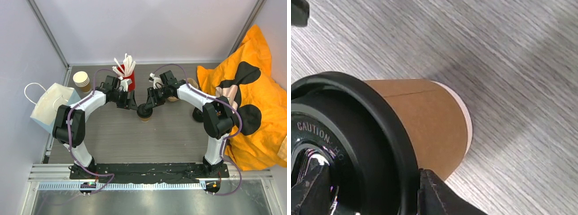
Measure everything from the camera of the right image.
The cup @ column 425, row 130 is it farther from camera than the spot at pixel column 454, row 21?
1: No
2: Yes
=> 1: No
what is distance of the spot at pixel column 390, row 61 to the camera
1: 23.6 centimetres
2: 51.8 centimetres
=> 1: 23.6 centimetres
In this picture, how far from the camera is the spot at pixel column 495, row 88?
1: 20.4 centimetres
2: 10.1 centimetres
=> 1: 20.4 centimetres
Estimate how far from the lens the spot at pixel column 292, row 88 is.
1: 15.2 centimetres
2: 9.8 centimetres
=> 1: 15.2 centimetres
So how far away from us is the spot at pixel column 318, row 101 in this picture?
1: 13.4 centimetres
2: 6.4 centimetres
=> 1: 13.4 centimetres
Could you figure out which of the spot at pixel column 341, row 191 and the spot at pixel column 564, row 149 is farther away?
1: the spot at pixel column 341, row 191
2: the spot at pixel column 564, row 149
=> 2: the spot at pixel column 564, row 149
